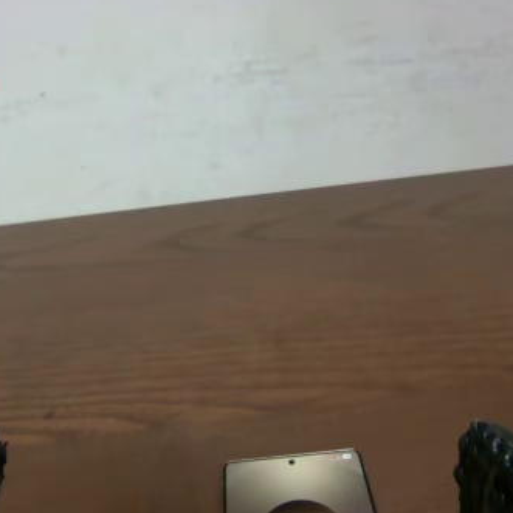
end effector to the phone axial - 10.9 cm
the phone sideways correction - right by 3.3 cm
